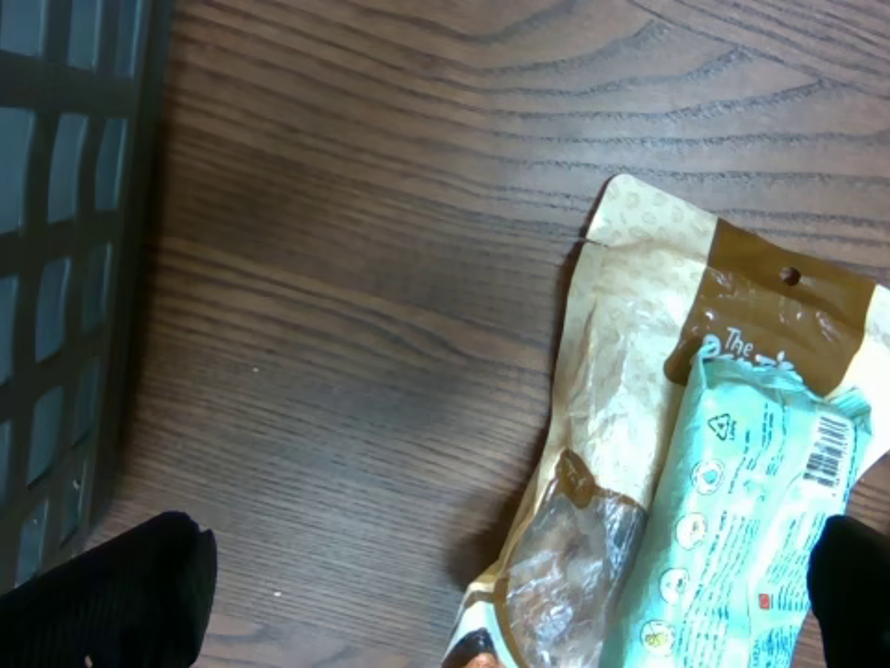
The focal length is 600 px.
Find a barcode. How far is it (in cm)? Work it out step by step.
Location: (833, 433)
Endpoints: (821, 483), (837, 420)
Size in pixels = sqrt((837 - 821)^2 + (483 - 420)^2) = 65 px
Physical size: about 2.3 cm
Distance from the camera = focal length * physical size / size in pixels = 600 * 2.3 / 65 = 21.2 cm
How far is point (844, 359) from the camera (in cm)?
22.6
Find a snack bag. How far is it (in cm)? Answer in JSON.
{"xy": [685, 281], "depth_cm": 21.4}
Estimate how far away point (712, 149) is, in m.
0.218
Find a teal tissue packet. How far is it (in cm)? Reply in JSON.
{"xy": [768, 442], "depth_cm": 20.5}
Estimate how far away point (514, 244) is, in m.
0.226
